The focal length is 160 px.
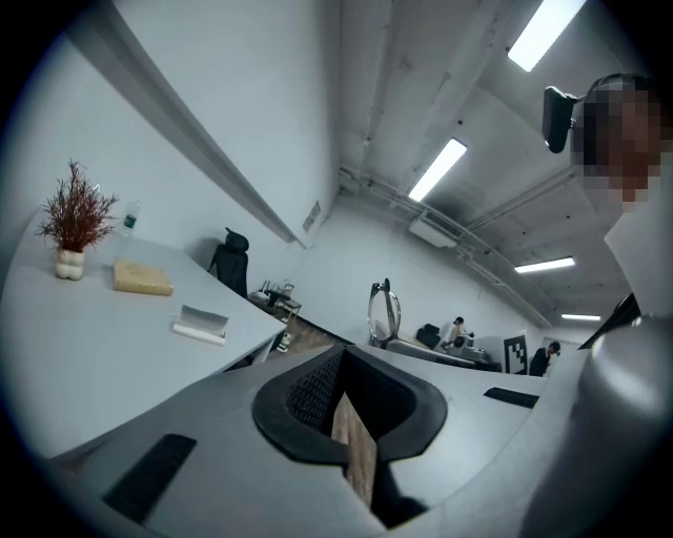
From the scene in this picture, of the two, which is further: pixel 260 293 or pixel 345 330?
pixel 345 330

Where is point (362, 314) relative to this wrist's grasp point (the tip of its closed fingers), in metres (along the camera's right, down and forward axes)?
(0.481, 0.933, 3.209)

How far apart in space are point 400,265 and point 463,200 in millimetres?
1826

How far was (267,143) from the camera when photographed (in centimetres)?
103.4

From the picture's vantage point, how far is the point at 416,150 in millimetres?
1843

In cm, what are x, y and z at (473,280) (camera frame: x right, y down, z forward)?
(343.9, 28.6, 336.4)

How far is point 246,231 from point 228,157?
912mm

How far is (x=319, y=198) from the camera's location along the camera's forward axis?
8.719 feet

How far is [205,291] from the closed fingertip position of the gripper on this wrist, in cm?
86.7

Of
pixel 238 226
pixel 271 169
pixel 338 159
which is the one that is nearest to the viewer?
pixel 271 169

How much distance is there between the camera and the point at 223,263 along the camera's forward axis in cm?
106.9

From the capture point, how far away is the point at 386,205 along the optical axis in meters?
3.535

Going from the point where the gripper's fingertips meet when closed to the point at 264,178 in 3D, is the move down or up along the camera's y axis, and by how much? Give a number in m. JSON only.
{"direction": "up", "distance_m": 0.877}

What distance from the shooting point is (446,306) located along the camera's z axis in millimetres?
3303

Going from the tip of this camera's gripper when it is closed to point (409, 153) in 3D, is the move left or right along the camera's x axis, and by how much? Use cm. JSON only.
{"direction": "right", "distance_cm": 103.7}

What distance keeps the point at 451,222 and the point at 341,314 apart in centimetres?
288.2

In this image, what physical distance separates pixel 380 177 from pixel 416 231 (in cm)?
140.8

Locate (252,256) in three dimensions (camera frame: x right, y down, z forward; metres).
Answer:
(-1.139, -0.159, 1.939)

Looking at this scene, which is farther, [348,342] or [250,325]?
[348,342]

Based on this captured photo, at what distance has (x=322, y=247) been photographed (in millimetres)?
3462

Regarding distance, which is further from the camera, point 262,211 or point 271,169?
point 262,211

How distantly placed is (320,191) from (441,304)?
11.622 ft

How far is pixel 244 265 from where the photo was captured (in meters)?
1.426

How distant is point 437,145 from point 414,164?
0.513 meters

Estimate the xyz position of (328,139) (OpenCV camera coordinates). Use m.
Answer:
(-0.149, -1.774, 1.812)

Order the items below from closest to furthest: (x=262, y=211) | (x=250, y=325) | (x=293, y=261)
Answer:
(x=250, y=325), (x=262, y=211), (x=293, y=261)

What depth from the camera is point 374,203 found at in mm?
3543
